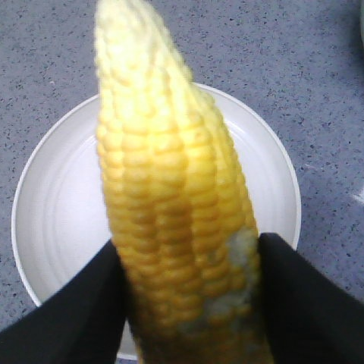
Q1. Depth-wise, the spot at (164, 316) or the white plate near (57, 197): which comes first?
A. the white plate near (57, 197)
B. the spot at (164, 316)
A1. B.

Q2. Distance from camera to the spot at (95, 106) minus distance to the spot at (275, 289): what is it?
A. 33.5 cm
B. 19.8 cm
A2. B.

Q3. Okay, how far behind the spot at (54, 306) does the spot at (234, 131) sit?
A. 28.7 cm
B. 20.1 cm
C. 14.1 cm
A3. B.

